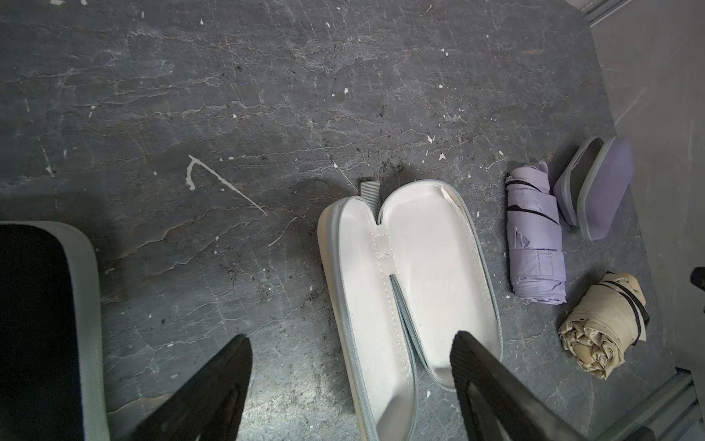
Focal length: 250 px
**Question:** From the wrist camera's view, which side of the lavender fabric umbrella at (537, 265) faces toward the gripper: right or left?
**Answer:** left

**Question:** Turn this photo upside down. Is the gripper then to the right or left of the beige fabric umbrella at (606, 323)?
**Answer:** right

